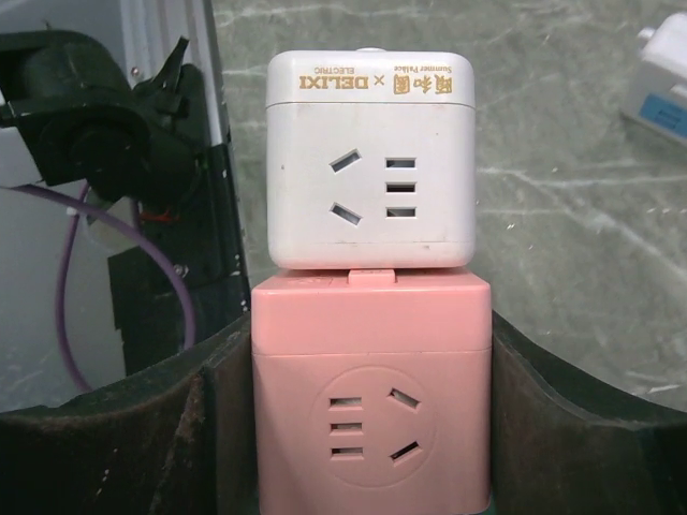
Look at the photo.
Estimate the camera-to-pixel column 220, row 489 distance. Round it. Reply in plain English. Pixel column 220, row 489 has a depth from the camera of 10 centimeters.
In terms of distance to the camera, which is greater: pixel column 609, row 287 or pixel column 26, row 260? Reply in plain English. Of pixel column 609, row 287 and pixel column 26, row 260, the one farther from the camera is pixel column 26, row 260.
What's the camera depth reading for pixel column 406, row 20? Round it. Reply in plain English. Looking through the camera, pixel column 406, row 20 is about 37 centimeters away.
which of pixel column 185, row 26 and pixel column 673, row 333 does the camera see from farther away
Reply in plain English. Between pixel column 185, row 26 and pixel column 673, row 333, the greater distance from the camera belongs to pixel column 185, row 26.
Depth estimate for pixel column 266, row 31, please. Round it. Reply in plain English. In this image, the depth of pixel column 266, row 31 is roughly 42 centimeters.
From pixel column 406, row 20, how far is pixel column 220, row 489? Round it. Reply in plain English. Measured in 3D, the distance from pixel column 406, row 20 to pixel column 220, row 489 is 37 centimeters.
